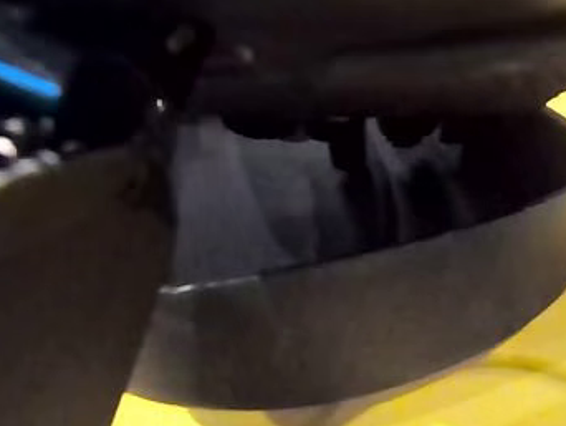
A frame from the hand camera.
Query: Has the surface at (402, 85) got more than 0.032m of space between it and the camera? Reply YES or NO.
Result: YES.
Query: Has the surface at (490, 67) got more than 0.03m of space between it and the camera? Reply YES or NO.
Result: YES.
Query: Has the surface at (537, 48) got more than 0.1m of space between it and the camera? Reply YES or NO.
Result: NO.
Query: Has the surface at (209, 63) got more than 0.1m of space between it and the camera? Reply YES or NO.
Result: NO.
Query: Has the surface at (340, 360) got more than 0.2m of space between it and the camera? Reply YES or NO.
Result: NO.
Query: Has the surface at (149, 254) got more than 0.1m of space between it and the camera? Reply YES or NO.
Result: NO.
